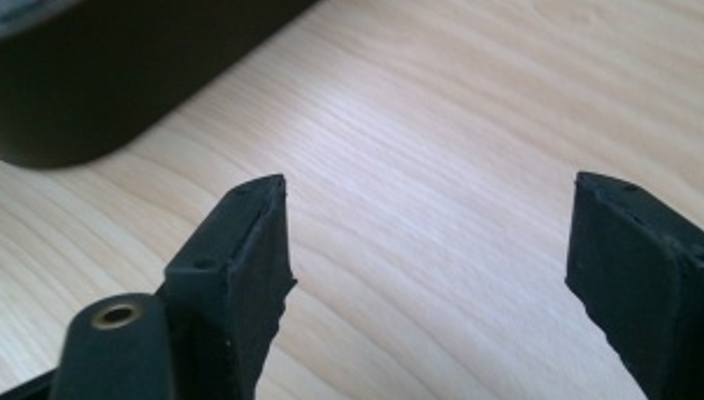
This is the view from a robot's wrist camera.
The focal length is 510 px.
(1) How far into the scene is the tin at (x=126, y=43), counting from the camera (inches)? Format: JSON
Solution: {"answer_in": 7.2}
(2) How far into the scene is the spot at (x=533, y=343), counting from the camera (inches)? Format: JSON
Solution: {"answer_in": 6.2}
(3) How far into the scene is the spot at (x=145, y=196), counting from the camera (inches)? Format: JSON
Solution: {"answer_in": 7.8}
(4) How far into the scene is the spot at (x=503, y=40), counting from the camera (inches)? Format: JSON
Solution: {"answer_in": 9.1}
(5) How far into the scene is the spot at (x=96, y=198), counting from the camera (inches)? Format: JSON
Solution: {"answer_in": 7.8}
